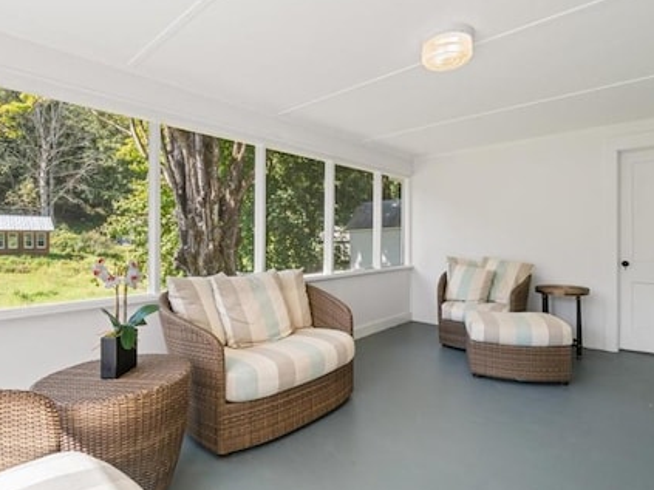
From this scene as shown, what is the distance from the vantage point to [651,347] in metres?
3.91

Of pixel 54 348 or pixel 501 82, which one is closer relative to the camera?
pixel 54 348

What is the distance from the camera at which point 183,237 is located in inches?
144

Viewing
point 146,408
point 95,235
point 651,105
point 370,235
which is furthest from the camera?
point 370,235

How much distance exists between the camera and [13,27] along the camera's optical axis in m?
2.17

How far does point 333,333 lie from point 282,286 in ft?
1.76

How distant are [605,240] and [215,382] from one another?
402cm

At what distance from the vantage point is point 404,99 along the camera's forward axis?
129 inches

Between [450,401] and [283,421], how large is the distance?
4.15 feet

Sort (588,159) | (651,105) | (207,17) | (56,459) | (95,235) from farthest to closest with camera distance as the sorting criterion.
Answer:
1. (588,159)
2. (651,105)
3. (95,235)
4. (207,17)
5. (56,459)

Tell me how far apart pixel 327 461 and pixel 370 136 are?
11.0ft

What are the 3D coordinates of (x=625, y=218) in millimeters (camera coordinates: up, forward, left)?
(265, 4025, -3012)

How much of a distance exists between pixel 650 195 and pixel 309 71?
11.7 ft

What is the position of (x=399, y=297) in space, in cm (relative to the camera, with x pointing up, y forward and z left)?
(-71, 537, -98)

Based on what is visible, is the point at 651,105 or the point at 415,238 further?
the point at 415,238

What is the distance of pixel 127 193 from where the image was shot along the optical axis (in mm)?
2869

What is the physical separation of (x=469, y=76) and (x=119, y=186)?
257 centimetres

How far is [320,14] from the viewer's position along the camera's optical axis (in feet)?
6.67

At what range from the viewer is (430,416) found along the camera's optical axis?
2.61 metres

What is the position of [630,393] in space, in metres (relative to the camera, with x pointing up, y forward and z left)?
(-1.10, 2.96, -2.25)

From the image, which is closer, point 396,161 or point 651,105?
point 651,105

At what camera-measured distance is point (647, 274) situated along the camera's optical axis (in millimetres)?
3928

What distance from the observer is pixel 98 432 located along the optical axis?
1548mm
